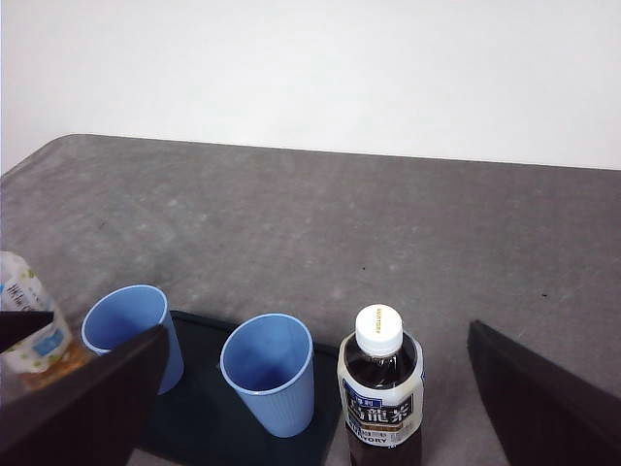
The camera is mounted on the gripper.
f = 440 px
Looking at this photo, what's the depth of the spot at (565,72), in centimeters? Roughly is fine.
Around 63 centimeters
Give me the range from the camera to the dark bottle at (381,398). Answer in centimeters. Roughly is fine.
Around 29 centimeters
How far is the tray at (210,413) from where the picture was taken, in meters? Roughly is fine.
Around 0.47 meters
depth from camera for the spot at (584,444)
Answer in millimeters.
Around 76 millimeters
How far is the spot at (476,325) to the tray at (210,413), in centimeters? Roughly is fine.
Around 41 centimeters
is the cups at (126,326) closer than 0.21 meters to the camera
Nope
